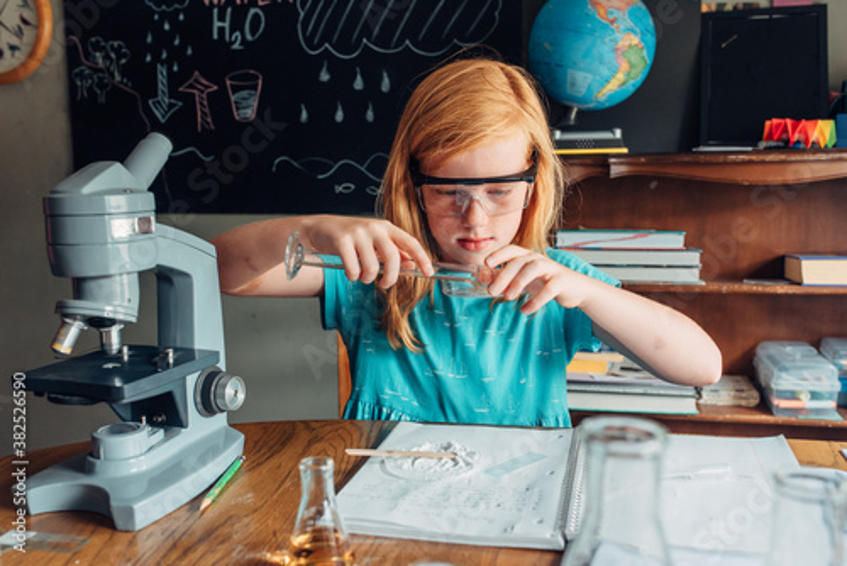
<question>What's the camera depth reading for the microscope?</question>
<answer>35.3 in</answer>
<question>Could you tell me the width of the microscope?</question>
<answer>7.1 in</answer>
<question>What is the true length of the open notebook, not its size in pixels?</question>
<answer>15.4 in</answer>
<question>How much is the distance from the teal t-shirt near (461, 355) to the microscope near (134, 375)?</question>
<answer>20.0 in</answer>
